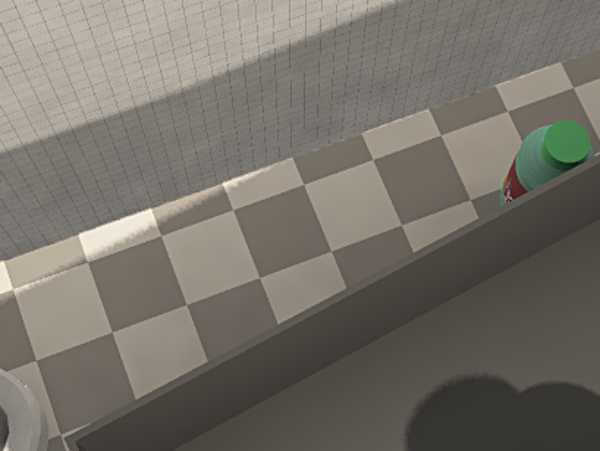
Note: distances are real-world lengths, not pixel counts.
From pixel (11, 112) to pixel (446, 312) it is 17.7 inches.
The distance between the camera and pixel (160, 369) comes out to 32.0 inches.
Depth-wise, of pixel (11, 112) and pixel (167, 401), the nearer is pixel (167, 401).
The actual distance between pixel (160, 369) and pixel (167, 401) is close to 6.2 inches.
The distance from the camera to pixel (458, 276) is 30.2 inches.
